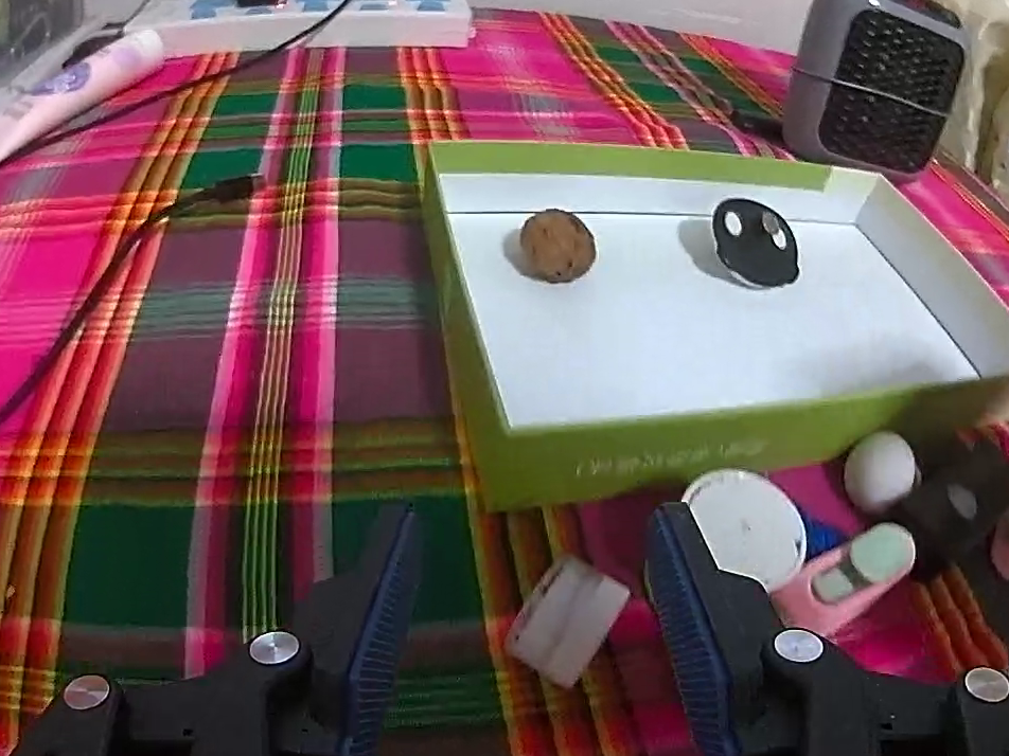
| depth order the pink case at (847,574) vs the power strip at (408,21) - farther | power strip |
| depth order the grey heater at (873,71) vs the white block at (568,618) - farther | grey heater |
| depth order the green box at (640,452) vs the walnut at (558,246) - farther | walnut |
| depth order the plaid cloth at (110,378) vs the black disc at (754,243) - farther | black disc |
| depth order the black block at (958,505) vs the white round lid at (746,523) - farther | black block |
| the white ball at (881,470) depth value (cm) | 18.1 |
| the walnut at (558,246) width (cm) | 2.6 |
